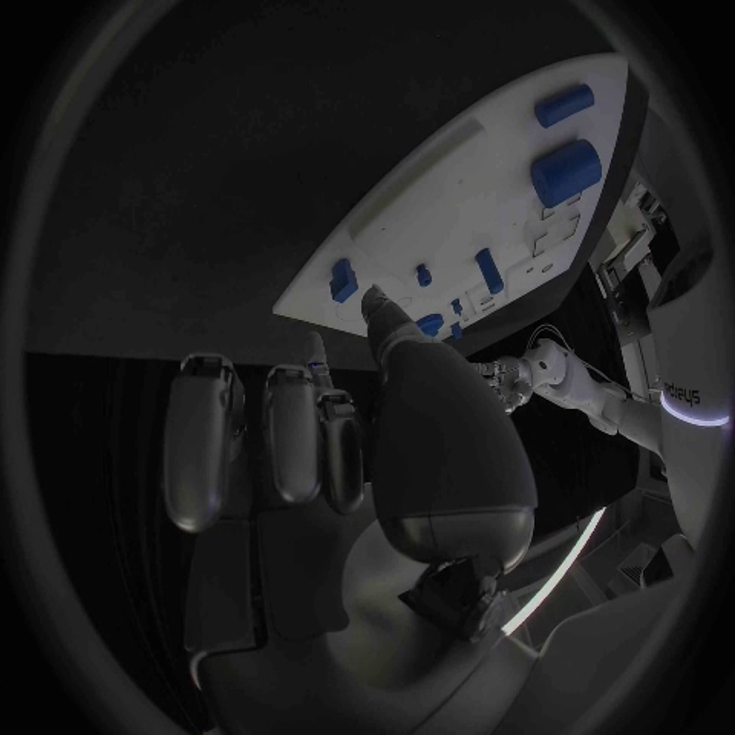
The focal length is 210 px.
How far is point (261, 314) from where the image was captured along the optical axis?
0.212m

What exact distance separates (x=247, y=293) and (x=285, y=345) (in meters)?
0.117

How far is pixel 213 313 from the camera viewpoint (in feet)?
0.593

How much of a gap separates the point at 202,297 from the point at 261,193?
0.356ft

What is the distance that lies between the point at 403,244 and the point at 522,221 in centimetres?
15.2

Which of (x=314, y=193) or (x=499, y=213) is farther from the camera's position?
(x=499, y=213)

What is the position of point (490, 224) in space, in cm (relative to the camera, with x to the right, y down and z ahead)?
(11.7, -10.3, 14.9)

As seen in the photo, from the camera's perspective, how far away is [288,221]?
0.132 meters

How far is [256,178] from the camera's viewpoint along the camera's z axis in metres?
0.096

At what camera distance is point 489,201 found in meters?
0.126

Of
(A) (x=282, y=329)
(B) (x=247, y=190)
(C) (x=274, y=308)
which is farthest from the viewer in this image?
(A) (x=282, y=329)

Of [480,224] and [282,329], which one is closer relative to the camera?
[480,224]

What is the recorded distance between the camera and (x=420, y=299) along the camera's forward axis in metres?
0.271

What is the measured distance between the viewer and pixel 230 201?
0.101m

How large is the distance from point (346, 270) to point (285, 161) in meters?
0.085

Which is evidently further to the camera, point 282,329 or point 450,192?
point 282,329

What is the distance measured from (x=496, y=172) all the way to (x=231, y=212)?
0.200 m

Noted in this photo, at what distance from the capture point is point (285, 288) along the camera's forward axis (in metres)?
0.191

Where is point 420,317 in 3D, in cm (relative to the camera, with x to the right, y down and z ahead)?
(9.4, -6.3, 32.4)

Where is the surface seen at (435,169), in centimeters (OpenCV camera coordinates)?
(4.5, -9.8, 10.1)

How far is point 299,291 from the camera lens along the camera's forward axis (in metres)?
0.193

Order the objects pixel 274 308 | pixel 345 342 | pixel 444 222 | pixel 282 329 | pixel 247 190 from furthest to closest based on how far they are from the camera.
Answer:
pixel 345 342, pixel 282 329, pixel 274 308, pixel 444 222, pixel 247 190

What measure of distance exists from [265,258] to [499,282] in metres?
0.218
